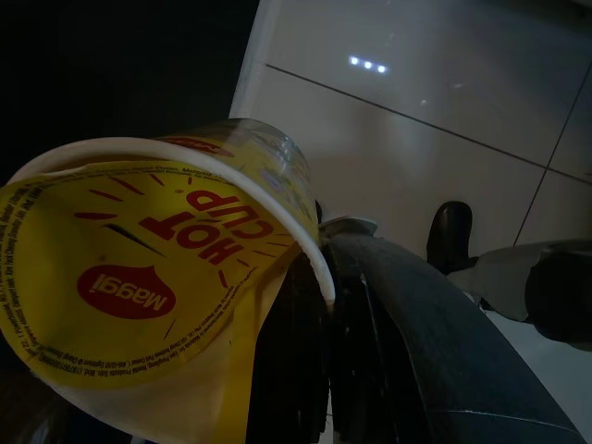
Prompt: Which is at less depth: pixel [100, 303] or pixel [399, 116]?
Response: pixel [100, 303]

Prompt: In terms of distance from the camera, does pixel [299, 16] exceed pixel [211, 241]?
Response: yep

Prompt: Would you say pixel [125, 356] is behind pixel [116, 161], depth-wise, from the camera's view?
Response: yep

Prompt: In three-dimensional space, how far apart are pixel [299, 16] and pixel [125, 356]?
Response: 0.667 metres

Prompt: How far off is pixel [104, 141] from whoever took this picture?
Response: 0.067 metres

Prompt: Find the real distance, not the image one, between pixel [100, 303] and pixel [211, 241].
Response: 0.038 metres

